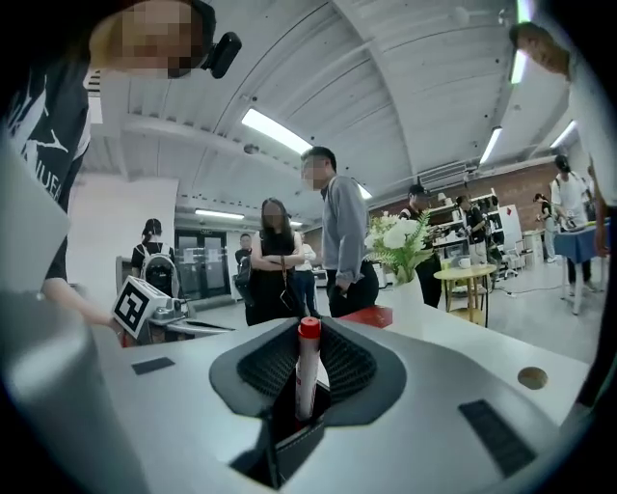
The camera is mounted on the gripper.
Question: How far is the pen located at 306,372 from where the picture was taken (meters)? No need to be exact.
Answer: Estimated at 0.10 meters.

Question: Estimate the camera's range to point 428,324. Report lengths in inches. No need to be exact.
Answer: Estimated at 14 inches.

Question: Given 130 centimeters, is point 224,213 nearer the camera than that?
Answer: Nope.

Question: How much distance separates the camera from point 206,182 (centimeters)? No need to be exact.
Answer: Looks like 242 centimeters.

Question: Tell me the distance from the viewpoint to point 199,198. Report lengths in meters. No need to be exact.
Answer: 2.85 meters.

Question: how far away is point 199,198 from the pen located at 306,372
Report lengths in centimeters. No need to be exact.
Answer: Roughly 399 centimeters.

